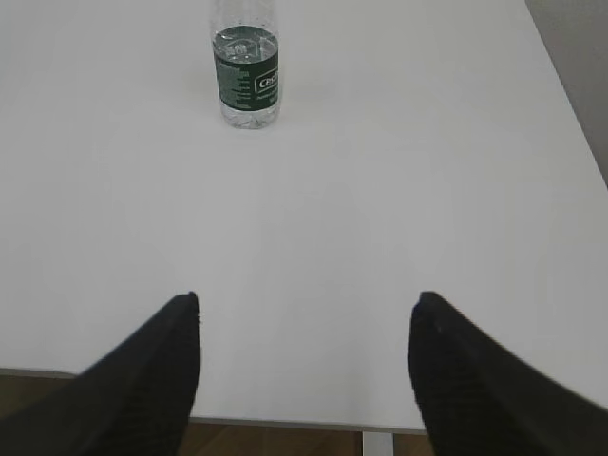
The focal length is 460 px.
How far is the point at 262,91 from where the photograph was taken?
438 millimetres

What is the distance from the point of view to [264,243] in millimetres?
391

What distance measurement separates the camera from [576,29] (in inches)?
28.60

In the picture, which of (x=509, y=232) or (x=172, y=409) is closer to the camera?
(x=172, y=409)

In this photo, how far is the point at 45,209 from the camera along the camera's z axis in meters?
0.402

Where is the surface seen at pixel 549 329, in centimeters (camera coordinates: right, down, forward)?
(18.4, 9.0, 35.6)

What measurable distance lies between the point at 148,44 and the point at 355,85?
249 mm

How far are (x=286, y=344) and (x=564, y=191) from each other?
0.982ft

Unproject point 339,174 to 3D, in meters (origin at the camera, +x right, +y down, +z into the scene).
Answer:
(0.032, -0.035, 0.443)

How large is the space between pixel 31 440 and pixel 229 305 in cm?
29.6

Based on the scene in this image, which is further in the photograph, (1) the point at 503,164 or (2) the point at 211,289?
(1) the point at 503,164

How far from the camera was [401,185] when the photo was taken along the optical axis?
1.435 ft

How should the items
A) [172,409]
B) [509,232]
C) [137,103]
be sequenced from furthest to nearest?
[137,103], [509,232], [172,409]

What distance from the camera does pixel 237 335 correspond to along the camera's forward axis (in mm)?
341

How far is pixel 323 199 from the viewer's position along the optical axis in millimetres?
424

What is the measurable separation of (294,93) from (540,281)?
0.306 meters

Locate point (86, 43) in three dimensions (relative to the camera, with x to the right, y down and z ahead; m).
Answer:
(-0.255, -0.195, 0.546)

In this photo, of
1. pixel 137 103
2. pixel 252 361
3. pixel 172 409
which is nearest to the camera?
pixel 172 409

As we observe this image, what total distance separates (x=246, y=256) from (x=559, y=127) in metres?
0.358

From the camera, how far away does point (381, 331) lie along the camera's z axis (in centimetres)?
34.9

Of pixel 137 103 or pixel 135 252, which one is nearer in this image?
pixel 135 252

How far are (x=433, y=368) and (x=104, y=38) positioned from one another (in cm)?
57.7

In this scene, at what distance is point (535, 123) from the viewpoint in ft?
1.635
